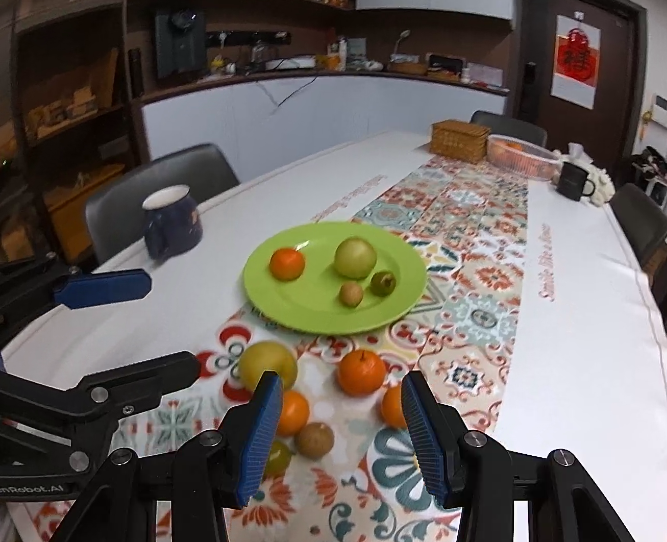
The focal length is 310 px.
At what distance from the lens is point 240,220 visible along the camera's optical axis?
0.533 meters

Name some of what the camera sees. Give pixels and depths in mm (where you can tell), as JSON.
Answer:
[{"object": "green plate", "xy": [296, 308], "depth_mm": 331}, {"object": "brown fruit", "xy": [315, 439], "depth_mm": 203}, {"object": "yellow pear", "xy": [268, 365]}, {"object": "dark blue mug", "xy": [170, 221], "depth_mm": 412}]

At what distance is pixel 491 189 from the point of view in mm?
675

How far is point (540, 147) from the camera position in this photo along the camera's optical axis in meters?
0.882

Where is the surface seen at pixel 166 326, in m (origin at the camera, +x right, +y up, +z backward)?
(-0.195, -0.061, -0.327)

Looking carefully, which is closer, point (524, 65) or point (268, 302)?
point (268, 302)

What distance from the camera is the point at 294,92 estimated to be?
4.405 feet

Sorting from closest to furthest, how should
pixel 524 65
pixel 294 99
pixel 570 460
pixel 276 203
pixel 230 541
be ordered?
pixel 570 460, pixel 230 541, pixel 276 203, pixel 294 99, pixel 524 65

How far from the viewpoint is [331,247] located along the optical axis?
0.437 meters

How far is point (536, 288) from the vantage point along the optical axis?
37.6 cm

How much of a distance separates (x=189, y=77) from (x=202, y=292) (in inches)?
55.43

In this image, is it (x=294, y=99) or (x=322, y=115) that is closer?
(x=294, y=99)

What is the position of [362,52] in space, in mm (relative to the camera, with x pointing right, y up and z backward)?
(205, 1700, -2010)

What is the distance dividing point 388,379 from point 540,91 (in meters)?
2.406

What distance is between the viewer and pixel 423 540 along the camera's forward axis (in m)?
0.152

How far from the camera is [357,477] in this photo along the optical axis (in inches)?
7.77

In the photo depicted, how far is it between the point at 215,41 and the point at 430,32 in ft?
4.696

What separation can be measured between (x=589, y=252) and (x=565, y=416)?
410 mm
